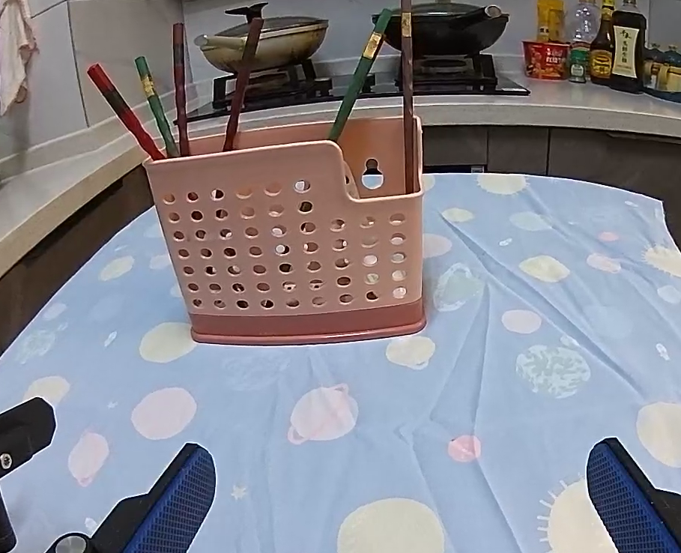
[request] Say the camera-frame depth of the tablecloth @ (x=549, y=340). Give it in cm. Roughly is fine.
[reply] Approximately 30 cm
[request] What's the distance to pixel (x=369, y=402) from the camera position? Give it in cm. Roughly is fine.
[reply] Approximately 28 cm
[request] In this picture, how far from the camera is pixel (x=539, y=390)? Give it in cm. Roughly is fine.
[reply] Approximately 26 cm
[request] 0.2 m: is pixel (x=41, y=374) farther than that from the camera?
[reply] Yes
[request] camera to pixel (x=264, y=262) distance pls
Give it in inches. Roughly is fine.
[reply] Approximately 12 in
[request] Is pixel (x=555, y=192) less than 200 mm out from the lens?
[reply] No
